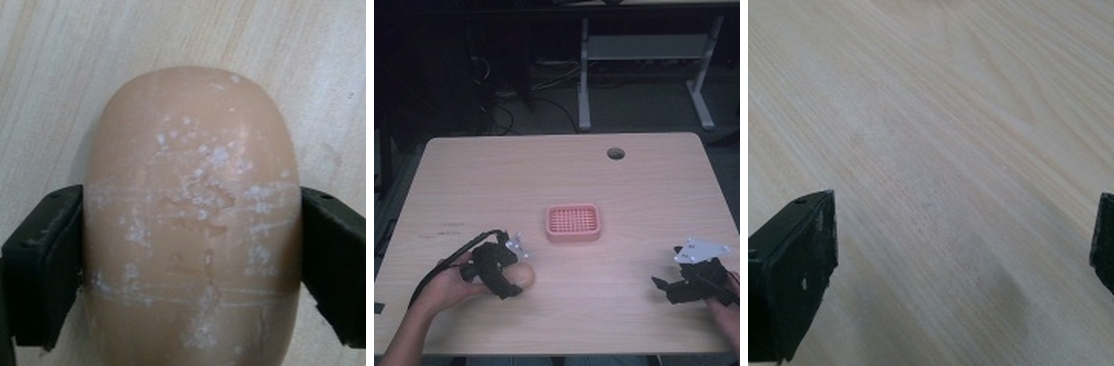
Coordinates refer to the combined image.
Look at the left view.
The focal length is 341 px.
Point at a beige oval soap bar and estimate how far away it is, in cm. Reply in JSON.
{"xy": [193, 194], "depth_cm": 7.2}
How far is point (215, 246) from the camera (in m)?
0.071
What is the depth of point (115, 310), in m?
0.074
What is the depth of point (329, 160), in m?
0.108
